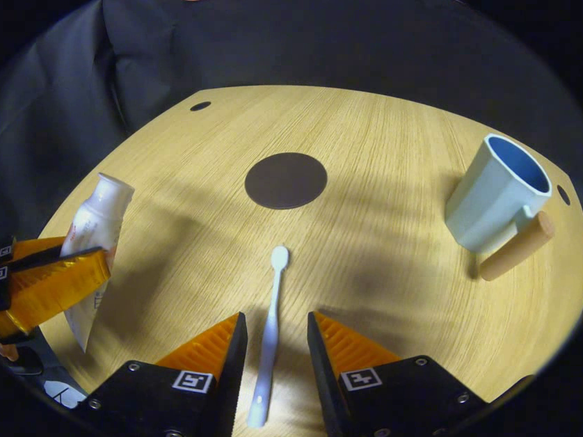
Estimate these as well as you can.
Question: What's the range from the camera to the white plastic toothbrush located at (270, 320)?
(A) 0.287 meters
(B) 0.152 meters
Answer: B

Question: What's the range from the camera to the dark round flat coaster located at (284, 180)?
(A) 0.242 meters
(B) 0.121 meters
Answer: A

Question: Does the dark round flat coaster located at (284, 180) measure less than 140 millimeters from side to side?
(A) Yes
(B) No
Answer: A

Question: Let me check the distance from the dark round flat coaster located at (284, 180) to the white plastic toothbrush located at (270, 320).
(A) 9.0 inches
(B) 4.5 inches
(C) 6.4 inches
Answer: C

